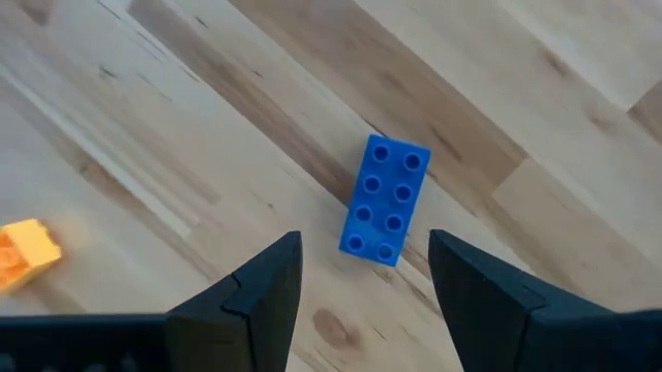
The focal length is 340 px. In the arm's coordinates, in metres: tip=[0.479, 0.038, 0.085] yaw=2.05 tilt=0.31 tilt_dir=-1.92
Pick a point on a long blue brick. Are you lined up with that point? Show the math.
Long blue brick: pixel (383, 199)
Going straight down, the gripper lands at: (383, 207)
Offset right in the picture ≈ 0.000 m
Offset up in the picture ≈ 0.004 m
Picture right, in the arm's axes = (cos(yaw), sin(yaw)) = (cos(2.05), sin(2.05)) = (-0.461, 0.887)
Picture up, in the arm's axes = (-sin(yaw), cos(yaw)) = (-0.887, -0.461)
Move = offset right × picture right + offset up × picture up = 0.000 × (-0.461, 0.887) + 0.004 × (-0.887, -0.461) = (-0.004, -0.002) m
New position = tip + move = (0.479, 0.038) + (-0.004, -0.002) = (0.475, 0.036) m
Distance to move = √((-0.004)² + (-0.002)²) = 0.004 m
Lined up (within 0.02 m)? 0.004 < 0.02, so yes
